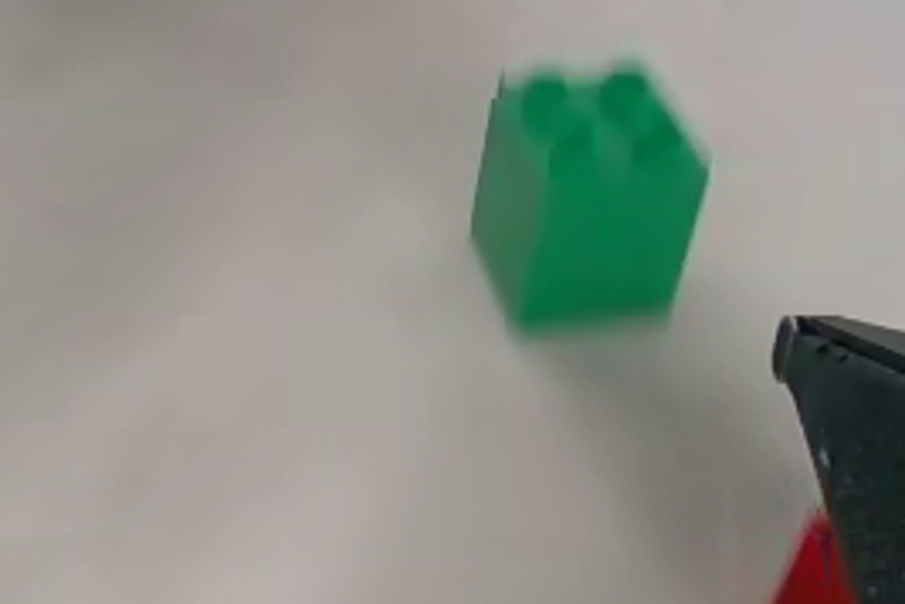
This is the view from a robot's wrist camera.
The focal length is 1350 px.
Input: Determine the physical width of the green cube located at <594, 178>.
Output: It's about 4.4cm across.
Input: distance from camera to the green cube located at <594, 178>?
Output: Estimated at 23.3cm.
